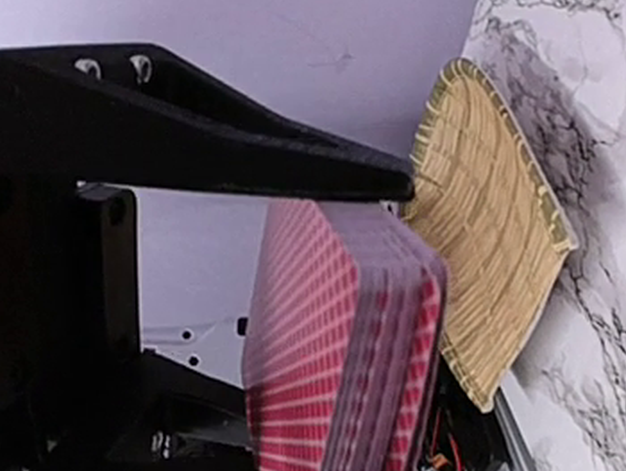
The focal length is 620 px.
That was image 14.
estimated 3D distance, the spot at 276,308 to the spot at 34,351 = 56 millimeters
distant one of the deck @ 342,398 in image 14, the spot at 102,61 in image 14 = The spot at 102,61 in image 14
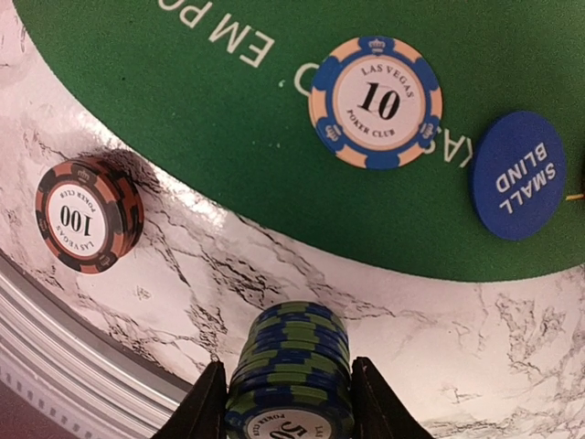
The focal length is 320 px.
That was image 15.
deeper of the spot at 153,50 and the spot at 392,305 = The spot at 392,305
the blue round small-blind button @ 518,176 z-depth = 91 millimeters
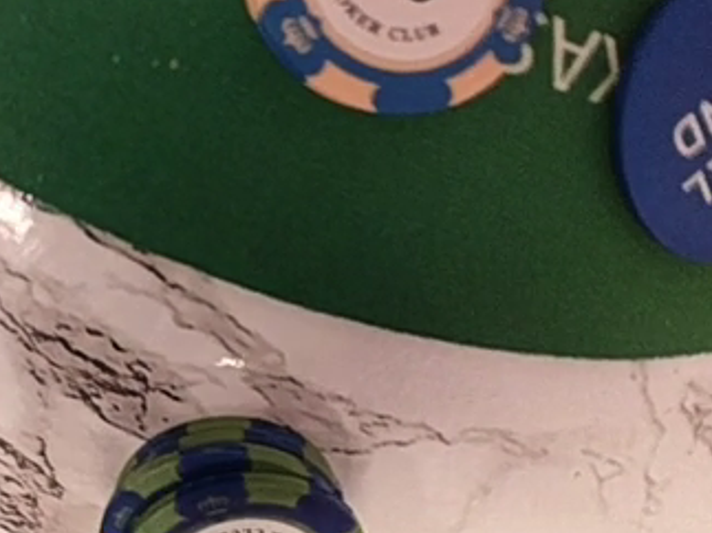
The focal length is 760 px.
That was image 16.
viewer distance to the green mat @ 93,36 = 92 millimeters
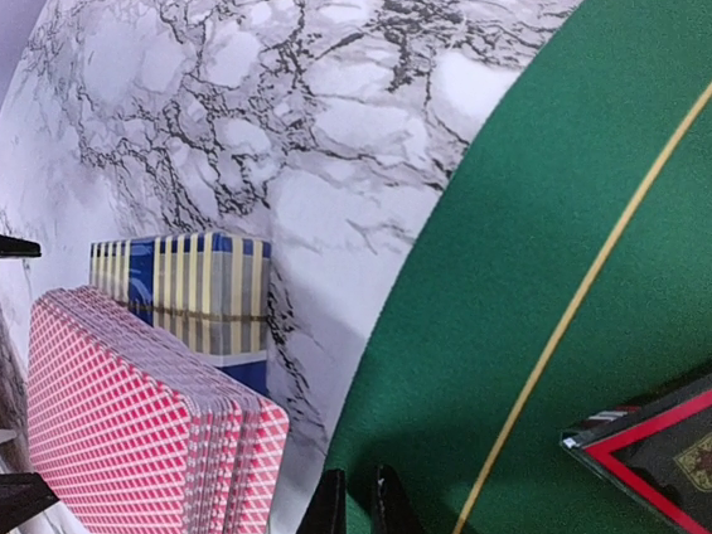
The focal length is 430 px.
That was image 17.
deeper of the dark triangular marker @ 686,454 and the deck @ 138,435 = The deck
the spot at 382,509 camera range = 74 millimeters
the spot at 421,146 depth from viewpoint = 99 millimeters
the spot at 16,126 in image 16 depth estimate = 94 millimeters
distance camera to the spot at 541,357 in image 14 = 328 millimeters
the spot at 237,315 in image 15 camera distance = 118 millimeters
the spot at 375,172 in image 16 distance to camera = 107 millimeters
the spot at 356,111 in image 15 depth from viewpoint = 85 millimeters
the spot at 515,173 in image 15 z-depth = 91 millimeters
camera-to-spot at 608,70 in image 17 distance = 78 millimeters
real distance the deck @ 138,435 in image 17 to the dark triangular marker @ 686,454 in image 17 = 113 millimeters
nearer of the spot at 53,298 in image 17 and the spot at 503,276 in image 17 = The spot at 503,276 in image 17
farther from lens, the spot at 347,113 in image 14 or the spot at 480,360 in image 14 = The spot at 347,113 in image 14
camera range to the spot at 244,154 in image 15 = 96 millimeters
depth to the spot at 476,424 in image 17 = 86 millimeters
